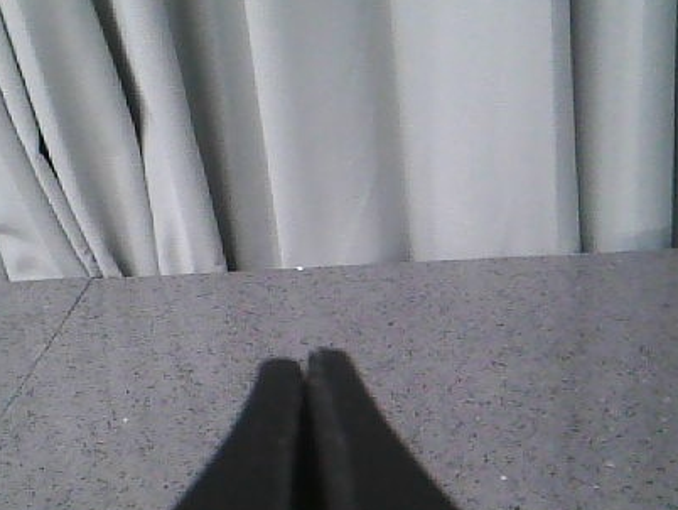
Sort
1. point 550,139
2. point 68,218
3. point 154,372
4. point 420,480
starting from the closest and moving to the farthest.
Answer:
point 420,480 → point 154,372 → point 550,139 → point 68,218

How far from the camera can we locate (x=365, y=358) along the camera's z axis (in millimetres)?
590

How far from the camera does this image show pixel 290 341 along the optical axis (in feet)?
2.025

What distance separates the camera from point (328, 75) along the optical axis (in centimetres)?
63.2

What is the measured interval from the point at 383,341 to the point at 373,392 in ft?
0.187

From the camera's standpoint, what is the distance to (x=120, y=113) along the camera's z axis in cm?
67.0

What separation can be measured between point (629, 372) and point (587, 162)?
0.614ft

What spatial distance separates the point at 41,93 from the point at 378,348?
1.071ft

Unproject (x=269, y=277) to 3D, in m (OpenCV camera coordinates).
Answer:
(-0.060, 0.019, 0.702)

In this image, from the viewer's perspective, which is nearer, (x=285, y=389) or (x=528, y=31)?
(x=285, y=389)

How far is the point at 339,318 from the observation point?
63.8 centimetres

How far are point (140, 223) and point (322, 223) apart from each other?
16.0cm

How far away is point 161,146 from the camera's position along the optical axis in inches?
26.19

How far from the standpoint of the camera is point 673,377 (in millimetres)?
544

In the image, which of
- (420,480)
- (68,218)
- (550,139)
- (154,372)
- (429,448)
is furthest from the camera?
(68,218)

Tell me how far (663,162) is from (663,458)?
26.8 centimetres

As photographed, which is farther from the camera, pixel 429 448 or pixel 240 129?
pixel 240 129

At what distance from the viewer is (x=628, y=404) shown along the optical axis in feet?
1.724

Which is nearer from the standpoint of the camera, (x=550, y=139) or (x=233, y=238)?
(x=550, y=139)

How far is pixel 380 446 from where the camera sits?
0.089 metres

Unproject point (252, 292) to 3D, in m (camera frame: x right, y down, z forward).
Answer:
(-0.072, 0.031, 0.682)

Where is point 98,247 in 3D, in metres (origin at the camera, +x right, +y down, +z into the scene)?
(-0.208, -0.007, 0.711)

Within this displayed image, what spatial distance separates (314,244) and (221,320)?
0.349 ft
